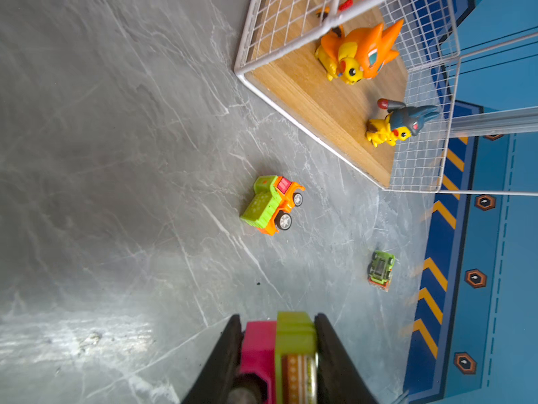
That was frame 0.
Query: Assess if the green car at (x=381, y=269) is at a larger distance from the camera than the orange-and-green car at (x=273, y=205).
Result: Yes
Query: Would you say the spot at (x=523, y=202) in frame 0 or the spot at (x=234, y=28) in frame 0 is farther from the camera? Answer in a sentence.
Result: Ranking the spot at (x=523, y=202) in frame 0 and the spot at (x=234, y=28) in frame 0 by depth, the farther comes out as the spot at (x=523, y=202) in frame 0.
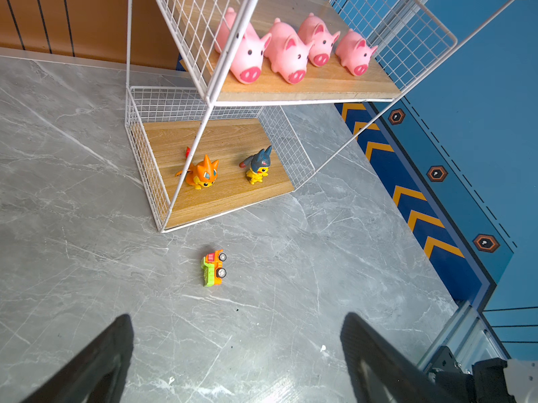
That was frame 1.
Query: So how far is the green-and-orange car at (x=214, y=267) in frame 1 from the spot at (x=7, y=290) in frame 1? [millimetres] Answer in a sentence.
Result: A string stretched from the green-and-orange car at (x=214, y=267) in frame 1 to the spot at (x=7, y=290) in frame 1 would measure 234 mm.
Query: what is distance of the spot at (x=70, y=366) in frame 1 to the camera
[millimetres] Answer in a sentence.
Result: The z-distance from the camera to the spot at (x=70, y=366) in frame 1 is 60 mm.
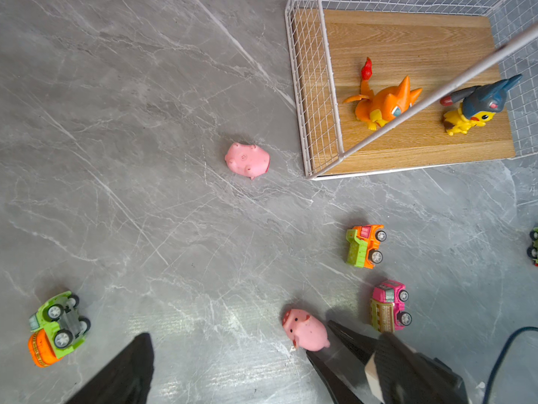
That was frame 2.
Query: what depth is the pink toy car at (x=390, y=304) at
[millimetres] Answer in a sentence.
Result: The estimated depth of the pink toy car at (x=390, y=304) from the camera is 270 mm.
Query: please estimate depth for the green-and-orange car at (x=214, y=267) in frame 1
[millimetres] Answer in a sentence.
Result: The distance from the camera to the green-and-orange car at (x=214, y=267) in frame 1 is 326 mm.
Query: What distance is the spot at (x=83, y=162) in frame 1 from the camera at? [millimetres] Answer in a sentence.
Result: Measured from the camera, the spot at (x=83, y=162) in frame 1 is 308 mm away.
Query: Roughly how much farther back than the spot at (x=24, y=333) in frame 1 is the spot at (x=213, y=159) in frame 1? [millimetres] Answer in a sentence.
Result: Along the optical axis, the spot at (x=213, y=159) in frame 1 is offset behind the spot at (x=24, y=333) in frame 1 by 214 mm.
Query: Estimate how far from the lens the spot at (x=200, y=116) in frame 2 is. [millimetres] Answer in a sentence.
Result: The spot at (x=200, y=116) in frame 2 is at a depth of 278 mm.
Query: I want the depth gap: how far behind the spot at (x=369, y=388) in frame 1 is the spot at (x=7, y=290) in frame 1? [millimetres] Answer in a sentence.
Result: The range offset of the spot at (x=7, y=290) in frame 1 beyond the spot at (x=369, y=388) in frame 1 is 129 mm.
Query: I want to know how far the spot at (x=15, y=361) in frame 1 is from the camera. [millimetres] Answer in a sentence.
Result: The spot at (x=15, y=361) in frame 1 is at a depth of 200 mm.
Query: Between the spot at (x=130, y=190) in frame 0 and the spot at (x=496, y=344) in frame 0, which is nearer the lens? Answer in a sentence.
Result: Comparing how far the spot at (x=496, y=344) in frame 0 and the spot at (x=130, y=190) in frame 0 are from the camera, the nearer is the spot at (x=130, y=190) in frame 0.
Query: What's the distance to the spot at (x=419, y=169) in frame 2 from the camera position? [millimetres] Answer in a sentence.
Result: From the lens, the spot at (x=419, y=169) in frame 2 is about 326 mm away.
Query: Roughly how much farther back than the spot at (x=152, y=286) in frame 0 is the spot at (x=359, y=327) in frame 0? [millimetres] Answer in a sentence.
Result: Relative to the camera, the spot at (x=359, y=327) in frame 0 is deeper than the spot at (x=152, y=286) in frame 0 by 214 mm.
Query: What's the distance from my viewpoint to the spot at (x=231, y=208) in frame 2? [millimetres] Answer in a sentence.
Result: The spot at (x=231, y=208) in frame 2 has a depth from the camera of 274 mm.
